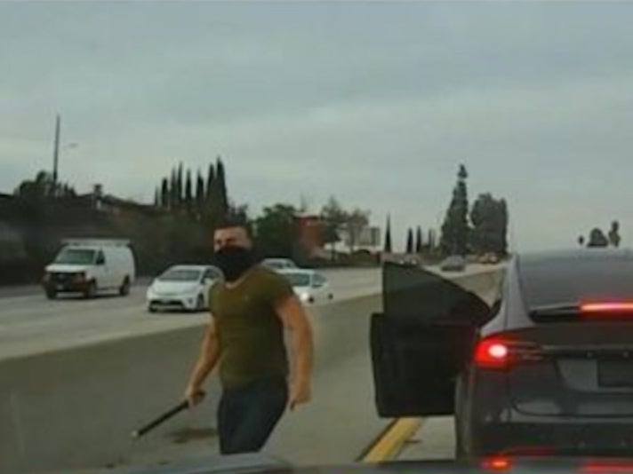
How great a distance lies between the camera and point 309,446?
11.3 meters

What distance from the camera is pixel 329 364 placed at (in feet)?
56.0

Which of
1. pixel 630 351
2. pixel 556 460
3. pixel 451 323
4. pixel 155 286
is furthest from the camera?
pixel 155 286

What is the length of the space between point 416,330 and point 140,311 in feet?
114

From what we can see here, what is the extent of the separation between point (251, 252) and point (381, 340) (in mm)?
1550

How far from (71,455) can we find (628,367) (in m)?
3.59

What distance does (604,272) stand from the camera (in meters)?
8.40

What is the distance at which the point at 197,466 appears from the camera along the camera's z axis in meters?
3.70

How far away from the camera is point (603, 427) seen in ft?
24.4

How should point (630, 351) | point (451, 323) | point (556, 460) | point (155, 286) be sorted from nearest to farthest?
point (556, 460) < point (630, 351) < point (451, 323) < point (155, 286)

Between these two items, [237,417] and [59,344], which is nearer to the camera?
[237,417]

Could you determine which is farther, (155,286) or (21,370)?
(155,286)

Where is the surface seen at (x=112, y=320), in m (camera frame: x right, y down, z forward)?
(-5.15, 2.12, 36.94)

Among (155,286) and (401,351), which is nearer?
(401,351)

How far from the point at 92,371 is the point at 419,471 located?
6.71m

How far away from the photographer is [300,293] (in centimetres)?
4344

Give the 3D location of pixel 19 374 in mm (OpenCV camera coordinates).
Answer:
(-1739, 803, 8562)

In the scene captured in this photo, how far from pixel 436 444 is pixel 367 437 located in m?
0.61

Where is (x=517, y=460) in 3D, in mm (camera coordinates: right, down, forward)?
(490, 544, 3561)

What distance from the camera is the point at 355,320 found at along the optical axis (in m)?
20.6

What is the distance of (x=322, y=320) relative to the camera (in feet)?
60.0

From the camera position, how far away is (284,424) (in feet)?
40.0

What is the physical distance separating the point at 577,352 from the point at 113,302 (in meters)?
42.8
